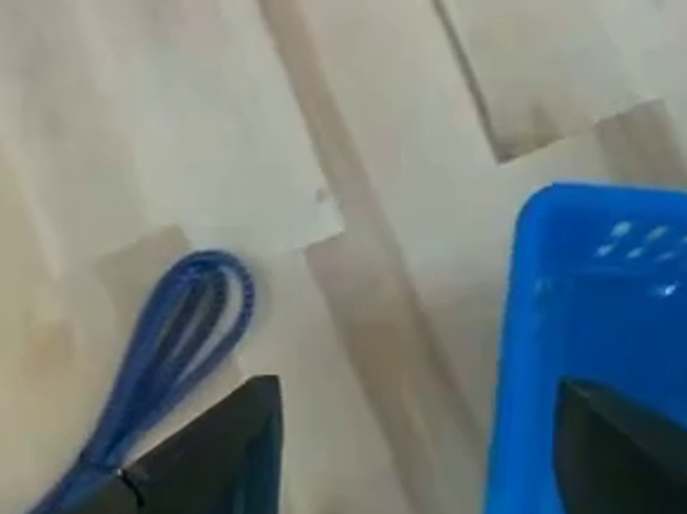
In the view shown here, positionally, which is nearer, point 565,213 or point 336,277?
point 565,213

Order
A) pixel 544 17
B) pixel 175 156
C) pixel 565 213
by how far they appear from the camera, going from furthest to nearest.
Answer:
pixel 175 156, pixel 544 17, pixel 565 213

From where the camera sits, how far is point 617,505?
0.09 m

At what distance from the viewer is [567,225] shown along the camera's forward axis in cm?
15.1

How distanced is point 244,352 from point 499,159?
0.09 metres

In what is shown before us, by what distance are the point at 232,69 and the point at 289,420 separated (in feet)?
0.32

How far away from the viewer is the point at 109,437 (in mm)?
216

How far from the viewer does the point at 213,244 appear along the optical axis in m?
0.22

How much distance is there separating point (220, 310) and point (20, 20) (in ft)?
0.34

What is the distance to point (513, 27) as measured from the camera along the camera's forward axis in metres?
0.20

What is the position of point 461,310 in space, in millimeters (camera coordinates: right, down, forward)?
(31, 14, 203)

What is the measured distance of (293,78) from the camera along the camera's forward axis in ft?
0.70

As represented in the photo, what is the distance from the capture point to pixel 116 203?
223mm

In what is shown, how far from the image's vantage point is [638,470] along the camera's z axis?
0.264 feet

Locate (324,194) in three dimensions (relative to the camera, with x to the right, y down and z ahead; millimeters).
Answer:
(-5, -17, 211)

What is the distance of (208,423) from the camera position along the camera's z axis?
0.288 feet

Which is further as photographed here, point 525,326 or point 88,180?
point 88,180

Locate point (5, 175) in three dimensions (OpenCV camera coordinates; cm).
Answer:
(-10.0, -2.4, 23.0)

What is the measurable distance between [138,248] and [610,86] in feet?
0.44

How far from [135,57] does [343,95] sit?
6.2 cm

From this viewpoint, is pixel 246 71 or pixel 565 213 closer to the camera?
pixel 565 213

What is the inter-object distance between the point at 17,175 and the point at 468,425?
149 millimetres

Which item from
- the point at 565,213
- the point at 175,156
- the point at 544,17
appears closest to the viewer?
the point at 565,213
